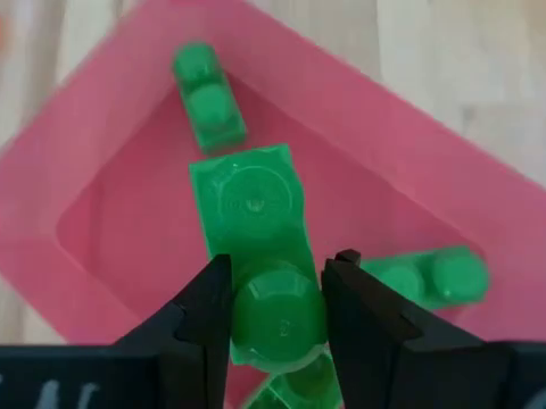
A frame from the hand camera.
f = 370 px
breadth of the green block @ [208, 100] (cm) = 2.8
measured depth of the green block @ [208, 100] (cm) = 21.0
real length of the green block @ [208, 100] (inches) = 2.6
